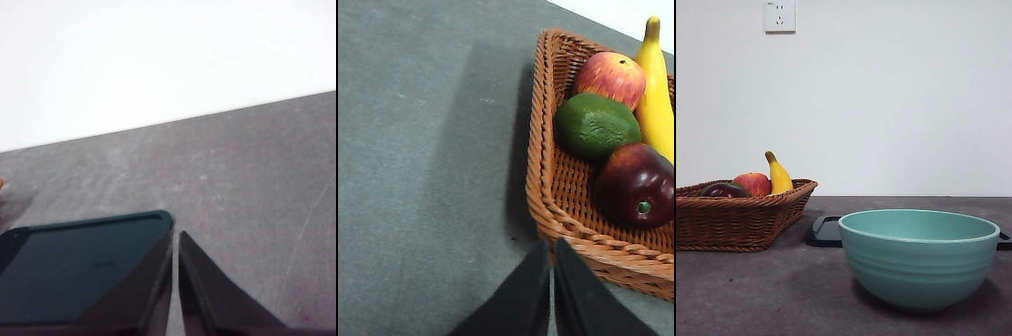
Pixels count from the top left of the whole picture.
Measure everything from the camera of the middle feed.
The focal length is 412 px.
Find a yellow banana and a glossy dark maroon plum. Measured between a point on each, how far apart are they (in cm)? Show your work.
Yellow banana: pixel (661, 115), depth ≈ 41.1 cm
Glossy dark maroon plum: pixel (638, 187), depth ≈ 29.4 cm
Offset in the image plane ≈ 7.7 cm
Depth offset = 41.1 - 29.4 = 11.7 cm
Total distance = sqrt(offset in the image plane^2 + depth offset^2) = sqrt(7.7^2 + 11.7^2) = 14.0 cm
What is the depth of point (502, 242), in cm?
28.0
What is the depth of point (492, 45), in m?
0.494
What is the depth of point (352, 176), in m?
0.272
